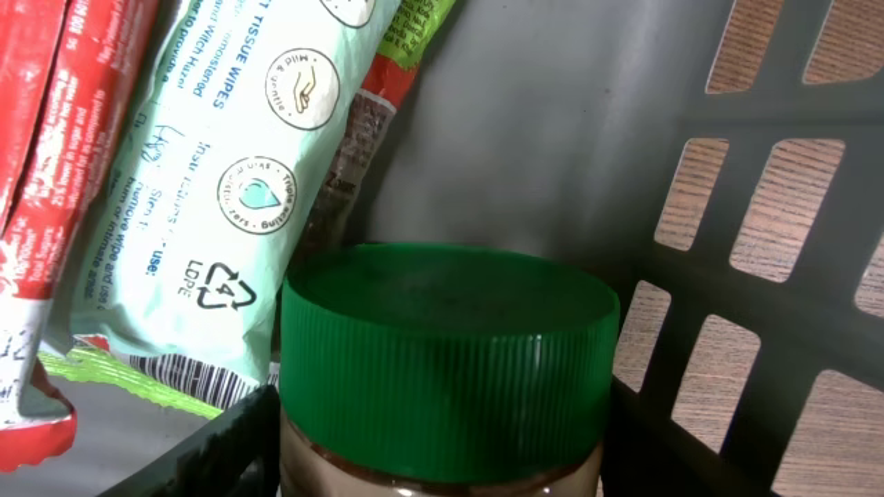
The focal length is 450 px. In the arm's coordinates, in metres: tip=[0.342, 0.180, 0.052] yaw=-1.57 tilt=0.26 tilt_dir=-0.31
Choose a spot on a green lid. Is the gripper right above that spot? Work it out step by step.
Green lid: pixel (449, 340)
Spot straight below the gripper: (427, 316)
Gap right in the image ≈ 0.000 m
Gap up in the image ≈ 0.027 m (as if seen from straight overhead; perspective puts the point's pixel below the landing spot)
Image right, in the arm's axes = (cos(yaw), sin(yaw)) = (cos(-1.57), sin(-1.57)) = (0.001, -1.000)
Image up, in the arm's axes = (-sin(yaw), cos(yaw)) = (1.000, 0.001)
Move = gap right × image right + gap up × image up = 0.000 × (0.001, -1.000) + 0.027 × (1.000, 0.001) = (0.027, 0.000) m
New position = tip + move = (0.342, 0.180) + (0.027, 0.000) = (0.369, 0.180) m
Distance to move = √(0.027² + 0.000²) = 0.027 m
Lined up (within 0.02 m)? 0.027 ≥ 0.02, so no
